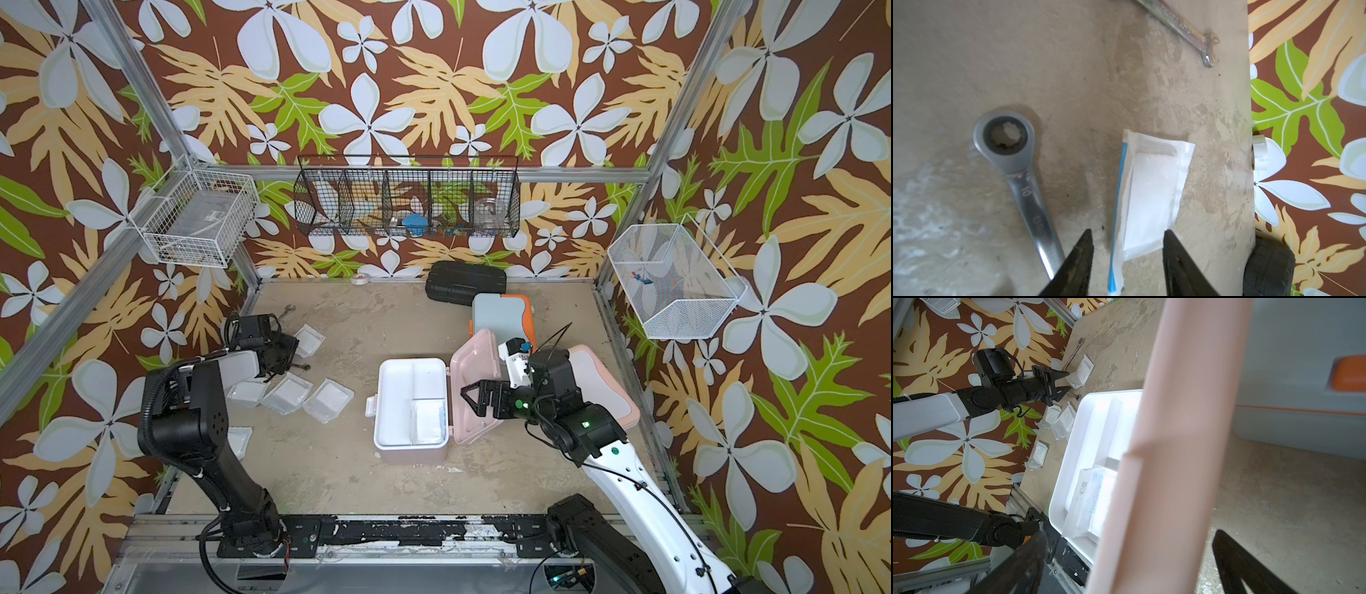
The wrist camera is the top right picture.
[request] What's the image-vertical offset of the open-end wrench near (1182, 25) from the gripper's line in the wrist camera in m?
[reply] Nudge it 0.110 m up.
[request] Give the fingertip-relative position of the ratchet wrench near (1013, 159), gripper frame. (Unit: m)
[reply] Move 0.053 m to the left, 0.049 m up and 0.003 m forward.
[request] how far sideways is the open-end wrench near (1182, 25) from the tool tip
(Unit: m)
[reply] It's 0.047 m to the right.
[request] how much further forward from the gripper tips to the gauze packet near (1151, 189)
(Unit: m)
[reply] Close to 0.048 m.
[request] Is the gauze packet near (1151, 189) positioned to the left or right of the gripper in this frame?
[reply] Looks like right.
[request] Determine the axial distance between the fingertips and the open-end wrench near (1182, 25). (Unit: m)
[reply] I'd say 0.109 m.
